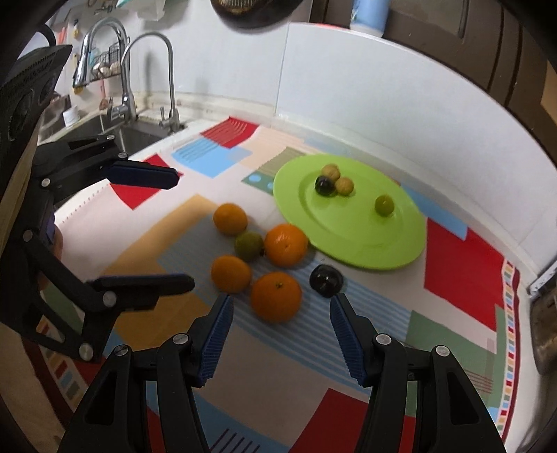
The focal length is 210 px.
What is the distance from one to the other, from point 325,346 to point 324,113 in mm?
366

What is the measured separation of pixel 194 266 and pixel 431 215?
0.364 m

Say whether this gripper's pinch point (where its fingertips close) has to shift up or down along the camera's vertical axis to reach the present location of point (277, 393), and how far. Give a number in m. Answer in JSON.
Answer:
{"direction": "down", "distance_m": 0.082}

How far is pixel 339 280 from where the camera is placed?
0.182m

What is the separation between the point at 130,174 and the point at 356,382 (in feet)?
0.779

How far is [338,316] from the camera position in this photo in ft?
0.331

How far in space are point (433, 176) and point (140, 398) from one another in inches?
17.27

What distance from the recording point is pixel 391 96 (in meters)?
0.254

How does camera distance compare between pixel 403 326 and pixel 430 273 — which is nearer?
pixel 403 326

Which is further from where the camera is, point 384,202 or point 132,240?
point 384,202

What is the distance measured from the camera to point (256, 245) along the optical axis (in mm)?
197

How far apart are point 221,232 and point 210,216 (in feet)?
0.096

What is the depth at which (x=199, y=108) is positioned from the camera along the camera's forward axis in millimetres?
443

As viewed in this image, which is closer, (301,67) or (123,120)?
(301,67)

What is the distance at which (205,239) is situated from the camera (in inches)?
8.63

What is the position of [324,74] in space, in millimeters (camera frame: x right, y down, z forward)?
(74, -284, 284)

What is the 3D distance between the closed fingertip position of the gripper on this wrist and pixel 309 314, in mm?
65

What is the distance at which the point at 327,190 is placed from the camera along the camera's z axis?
272 millimetres

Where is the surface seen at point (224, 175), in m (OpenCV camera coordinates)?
(-0.083, -0.095, 0.297)

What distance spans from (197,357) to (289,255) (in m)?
0.130

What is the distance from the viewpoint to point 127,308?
0.081 meters

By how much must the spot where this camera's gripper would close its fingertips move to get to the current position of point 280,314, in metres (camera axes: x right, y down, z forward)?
(-0.002, 0.019, 0.026)

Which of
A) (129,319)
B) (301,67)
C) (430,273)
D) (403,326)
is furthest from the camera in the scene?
(301,67)

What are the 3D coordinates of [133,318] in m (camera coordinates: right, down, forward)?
(-0.133, 0.071, 0.150)

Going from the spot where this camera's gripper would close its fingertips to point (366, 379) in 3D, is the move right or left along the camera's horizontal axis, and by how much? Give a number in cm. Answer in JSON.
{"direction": "right", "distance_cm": 2.9}

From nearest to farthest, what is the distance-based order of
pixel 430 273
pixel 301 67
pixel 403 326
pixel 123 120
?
pixel 403 326 → pixel 430 273 → pixel 301 67 → pixel 123 120

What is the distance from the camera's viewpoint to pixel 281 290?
158 millimetres
